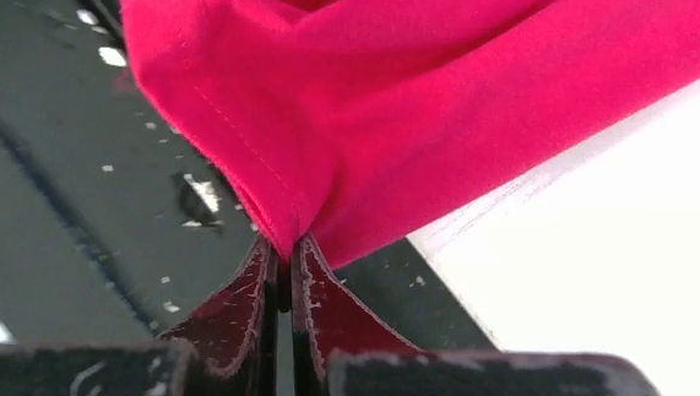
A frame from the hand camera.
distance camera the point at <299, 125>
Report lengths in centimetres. 14.6 centimetres from the camera.
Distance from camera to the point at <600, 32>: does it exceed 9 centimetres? yep
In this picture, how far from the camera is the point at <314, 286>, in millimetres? Approximately 101 millimetres.
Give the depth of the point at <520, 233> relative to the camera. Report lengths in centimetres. Close to 18.8 centimetres.
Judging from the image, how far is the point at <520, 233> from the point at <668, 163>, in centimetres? Close to 5.1 centimetres.
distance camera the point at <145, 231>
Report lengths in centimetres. Roughly 20.1 centimetres.
